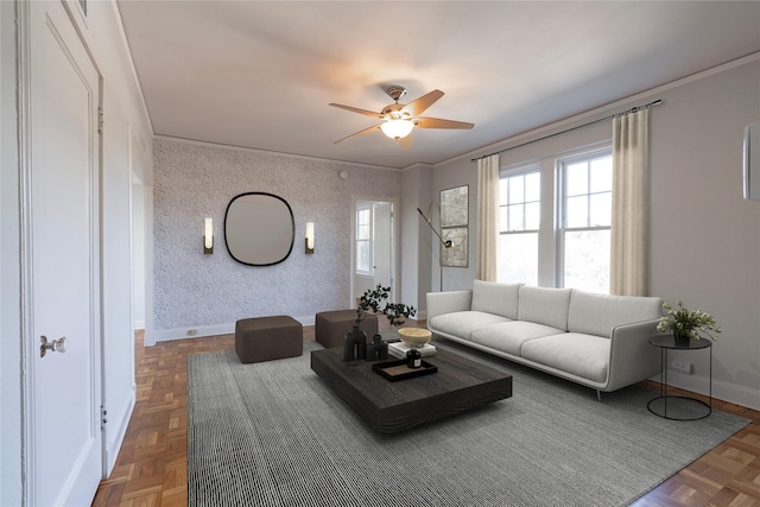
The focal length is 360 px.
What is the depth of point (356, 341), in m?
3.102
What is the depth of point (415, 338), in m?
3.064
